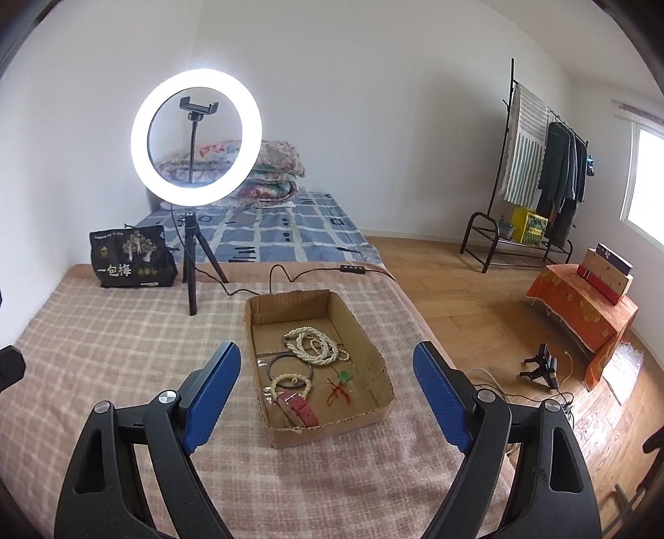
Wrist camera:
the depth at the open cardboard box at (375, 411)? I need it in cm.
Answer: Approximately 27 centimeters.
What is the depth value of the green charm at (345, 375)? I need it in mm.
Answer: Approximately 380 millimeters.
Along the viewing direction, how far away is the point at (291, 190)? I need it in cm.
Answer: Approximately 120 centimeters.
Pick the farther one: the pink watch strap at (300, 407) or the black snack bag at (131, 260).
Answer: The black snack bag.
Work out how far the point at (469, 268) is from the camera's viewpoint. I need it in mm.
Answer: Approximately 1621 millimeters.
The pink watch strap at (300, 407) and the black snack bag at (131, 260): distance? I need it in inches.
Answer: Approximately 21 inches.
